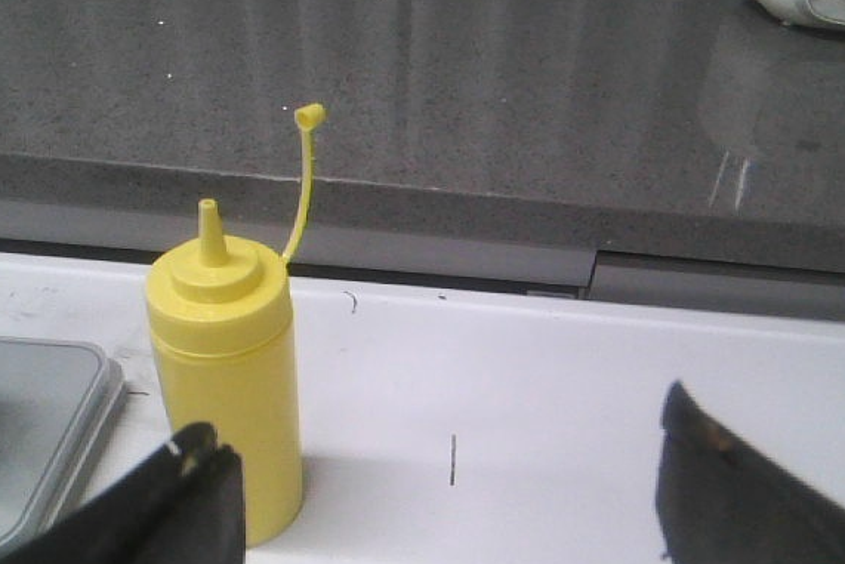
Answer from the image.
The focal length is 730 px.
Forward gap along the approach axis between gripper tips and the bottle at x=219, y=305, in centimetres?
Roughly 18.0 centimetres.
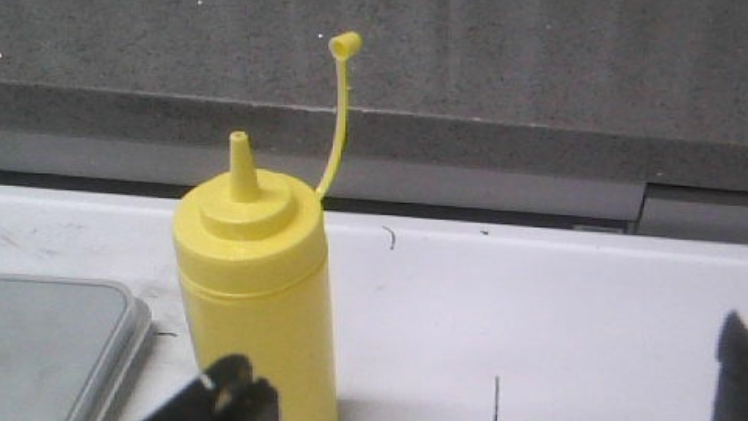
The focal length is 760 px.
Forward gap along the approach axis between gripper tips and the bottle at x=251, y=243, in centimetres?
Roughly 17.9 centimetres.
